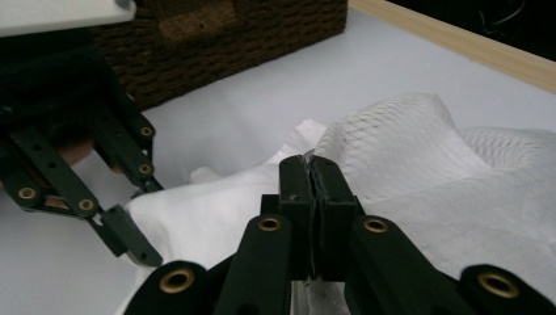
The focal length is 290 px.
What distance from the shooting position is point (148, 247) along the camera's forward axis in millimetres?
146

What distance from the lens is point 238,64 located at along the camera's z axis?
33.8cm

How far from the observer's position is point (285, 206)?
0.08 metres

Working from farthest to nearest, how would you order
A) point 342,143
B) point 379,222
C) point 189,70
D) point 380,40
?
1. point 380,40
2. point 189,70
3. point 342,143
4. point 379,222

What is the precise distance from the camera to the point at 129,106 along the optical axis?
6.64 inches

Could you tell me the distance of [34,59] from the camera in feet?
0.45

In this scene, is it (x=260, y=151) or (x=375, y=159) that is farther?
(x=260, y=151)

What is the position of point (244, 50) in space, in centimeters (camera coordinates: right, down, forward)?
(-3.8, -12.4, 33.0)

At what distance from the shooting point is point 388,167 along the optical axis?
7.08 inches

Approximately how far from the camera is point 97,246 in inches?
8.43

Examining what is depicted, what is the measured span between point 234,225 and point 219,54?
8.83 inches

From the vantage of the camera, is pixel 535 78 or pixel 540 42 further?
pixel 540 42

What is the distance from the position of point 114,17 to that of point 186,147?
0.529 feet

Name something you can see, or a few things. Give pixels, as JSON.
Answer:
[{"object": "white cloth", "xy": [420, 171]}]

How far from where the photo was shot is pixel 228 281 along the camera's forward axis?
0.05 meters

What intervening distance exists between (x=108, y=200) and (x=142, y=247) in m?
0.12

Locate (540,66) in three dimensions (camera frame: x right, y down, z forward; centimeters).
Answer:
(31.2, -10.8, 33.6)

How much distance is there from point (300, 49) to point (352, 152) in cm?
24.0
